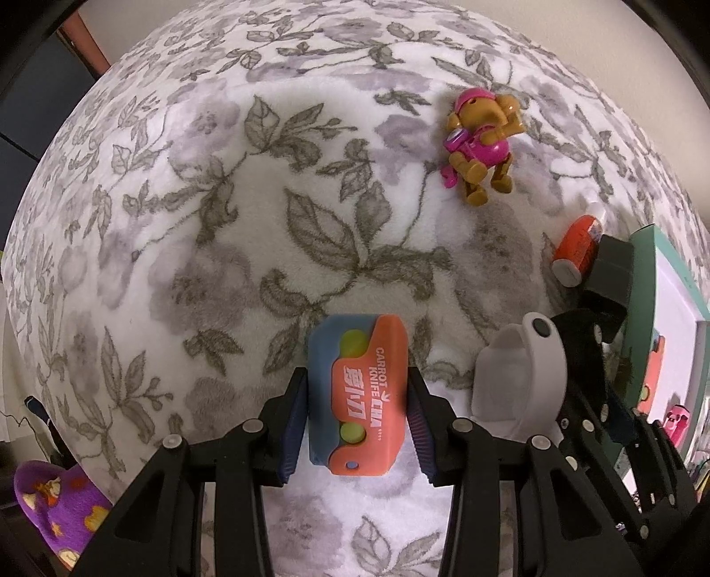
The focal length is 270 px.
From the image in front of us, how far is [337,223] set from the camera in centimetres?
13.6

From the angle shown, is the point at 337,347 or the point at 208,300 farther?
the point at 208,300

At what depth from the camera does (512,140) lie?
5.63 inches

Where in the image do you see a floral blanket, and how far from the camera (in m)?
(212,248), 0.136 m

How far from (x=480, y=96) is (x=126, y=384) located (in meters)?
0.280

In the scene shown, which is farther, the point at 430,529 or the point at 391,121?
the point at 391,121

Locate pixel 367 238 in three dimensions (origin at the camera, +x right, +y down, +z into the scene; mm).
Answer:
(7, -34, 135)

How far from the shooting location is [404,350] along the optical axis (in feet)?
0.350

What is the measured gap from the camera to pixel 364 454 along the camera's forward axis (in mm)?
98

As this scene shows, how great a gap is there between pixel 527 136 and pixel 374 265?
0.160 meters

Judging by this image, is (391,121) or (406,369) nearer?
(406,369)

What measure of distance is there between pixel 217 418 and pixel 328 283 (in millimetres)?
94

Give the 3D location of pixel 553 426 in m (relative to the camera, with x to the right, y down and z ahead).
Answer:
(0.081, 0.049, 0.081)

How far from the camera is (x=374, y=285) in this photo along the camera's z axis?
13.2 centimetres

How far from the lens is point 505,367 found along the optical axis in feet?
0.361

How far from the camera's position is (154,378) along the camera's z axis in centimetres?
12.7

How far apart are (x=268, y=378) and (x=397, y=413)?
65mm

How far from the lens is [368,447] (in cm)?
9.8
